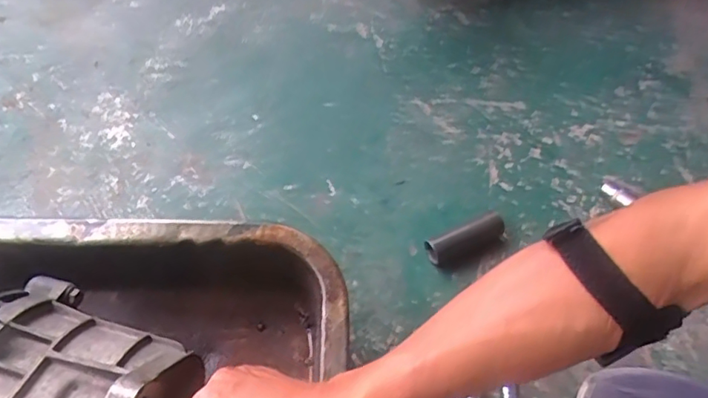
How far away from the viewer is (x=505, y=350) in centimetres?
31.3

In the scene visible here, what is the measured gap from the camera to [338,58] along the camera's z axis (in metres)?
0.653

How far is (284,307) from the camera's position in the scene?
522 mm

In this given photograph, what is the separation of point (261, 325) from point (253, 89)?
0.892ft

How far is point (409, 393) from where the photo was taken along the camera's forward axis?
31.5 cm

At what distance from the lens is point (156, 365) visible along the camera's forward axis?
1.183ft

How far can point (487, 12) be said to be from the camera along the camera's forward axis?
0.704 meters

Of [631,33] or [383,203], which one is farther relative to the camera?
[631,33]

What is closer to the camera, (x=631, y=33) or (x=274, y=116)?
(x=274, y=116)

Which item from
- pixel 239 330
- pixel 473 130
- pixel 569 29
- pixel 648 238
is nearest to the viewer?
pixel 648 238

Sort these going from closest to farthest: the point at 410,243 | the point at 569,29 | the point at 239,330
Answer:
the point at 239,330
the point at 410,243
the point at 569,29

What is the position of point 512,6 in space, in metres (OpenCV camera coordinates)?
(0.203, -0.246, 0.708)

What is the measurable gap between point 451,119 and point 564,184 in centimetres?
14.4

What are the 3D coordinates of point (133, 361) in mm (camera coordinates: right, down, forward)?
(-148, 109, 373)

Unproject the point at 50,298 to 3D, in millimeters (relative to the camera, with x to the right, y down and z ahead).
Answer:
(-229, 75, 418)

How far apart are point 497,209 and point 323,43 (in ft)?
0.934

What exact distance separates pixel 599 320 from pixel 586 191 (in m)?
0.334

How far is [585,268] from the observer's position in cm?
30.6

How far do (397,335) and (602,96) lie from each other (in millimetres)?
402

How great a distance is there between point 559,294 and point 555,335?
0.077ft

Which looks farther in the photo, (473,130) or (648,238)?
(473,130)

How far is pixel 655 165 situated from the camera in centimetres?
62.6

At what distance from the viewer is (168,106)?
625 mm
